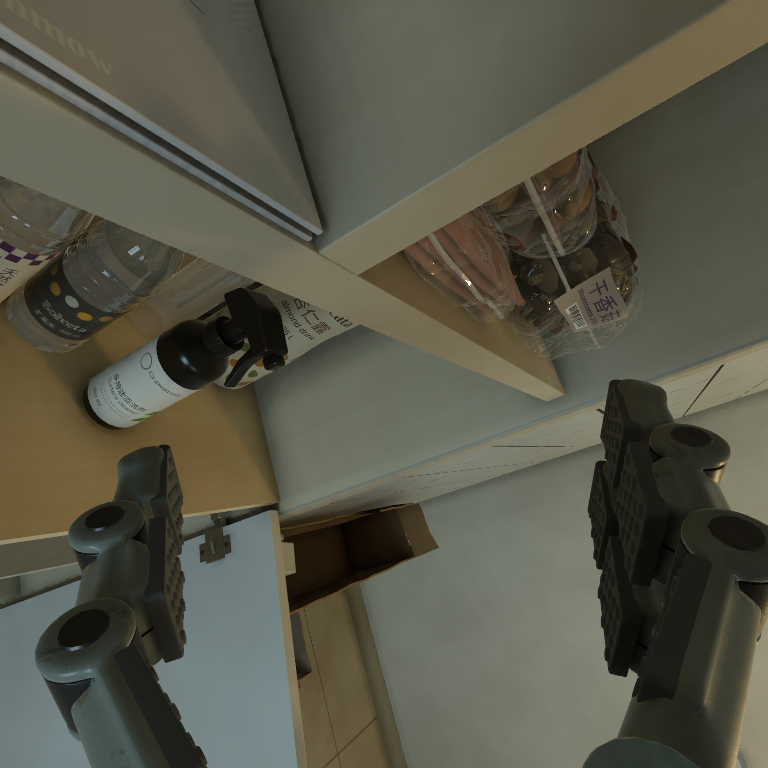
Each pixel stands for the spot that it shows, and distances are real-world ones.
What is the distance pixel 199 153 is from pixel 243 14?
76mm

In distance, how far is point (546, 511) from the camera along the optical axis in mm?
1924

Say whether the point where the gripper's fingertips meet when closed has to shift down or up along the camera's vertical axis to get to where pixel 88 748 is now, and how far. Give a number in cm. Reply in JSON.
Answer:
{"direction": "down", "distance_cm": 3.2}

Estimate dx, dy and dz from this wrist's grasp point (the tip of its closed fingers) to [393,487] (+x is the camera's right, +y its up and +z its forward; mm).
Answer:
(17, -182, 852)

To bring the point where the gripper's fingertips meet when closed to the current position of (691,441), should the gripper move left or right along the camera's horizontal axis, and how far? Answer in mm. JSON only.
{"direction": "right", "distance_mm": 62}

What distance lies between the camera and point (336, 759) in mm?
1873

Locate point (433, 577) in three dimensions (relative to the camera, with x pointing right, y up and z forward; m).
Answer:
(0.206, -0.805, 2.107)

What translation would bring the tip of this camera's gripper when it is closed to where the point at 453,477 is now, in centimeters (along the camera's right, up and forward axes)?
(17.0, -20.9, 110.3)

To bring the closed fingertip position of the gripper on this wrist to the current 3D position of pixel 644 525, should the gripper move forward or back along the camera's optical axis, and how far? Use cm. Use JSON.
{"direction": "back", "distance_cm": 5.4}

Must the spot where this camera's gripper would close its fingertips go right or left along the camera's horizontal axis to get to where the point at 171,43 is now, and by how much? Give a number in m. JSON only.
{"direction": "left", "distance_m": 0.045}

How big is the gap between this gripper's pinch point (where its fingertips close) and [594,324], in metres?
0.274

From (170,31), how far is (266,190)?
0.036m

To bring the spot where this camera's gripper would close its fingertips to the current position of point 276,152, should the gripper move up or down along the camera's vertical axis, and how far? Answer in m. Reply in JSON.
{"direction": "up", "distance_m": 0.080}

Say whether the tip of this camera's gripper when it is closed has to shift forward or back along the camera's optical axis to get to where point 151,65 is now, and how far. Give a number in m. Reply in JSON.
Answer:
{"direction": "back", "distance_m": 0.050}

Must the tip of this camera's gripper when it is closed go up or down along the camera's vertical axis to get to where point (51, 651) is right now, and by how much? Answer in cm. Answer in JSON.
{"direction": "down", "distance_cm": 2.1}

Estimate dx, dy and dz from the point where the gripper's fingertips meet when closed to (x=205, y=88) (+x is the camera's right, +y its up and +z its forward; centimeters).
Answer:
(-4.0, 8.5, -3.6)

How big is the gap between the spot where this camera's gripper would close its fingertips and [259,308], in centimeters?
29.0

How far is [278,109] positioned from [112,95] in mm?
66

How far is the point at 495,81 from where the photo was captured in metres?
0.118

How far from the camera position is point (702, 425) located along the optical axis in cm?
171.7
